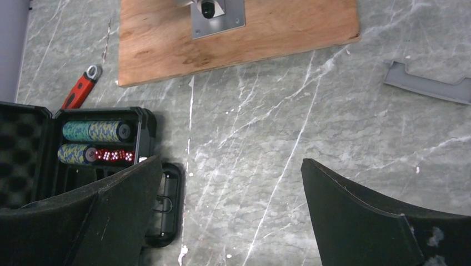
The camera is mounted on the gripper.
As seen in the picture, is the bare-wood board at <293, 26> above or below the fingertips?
above
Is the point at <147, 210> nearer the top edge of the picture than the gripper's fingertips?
no
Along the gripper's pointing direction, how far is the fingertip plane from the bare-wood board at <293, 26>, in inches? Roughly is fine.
11 inches
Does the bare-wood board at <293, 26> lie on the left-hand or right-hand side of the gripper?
right
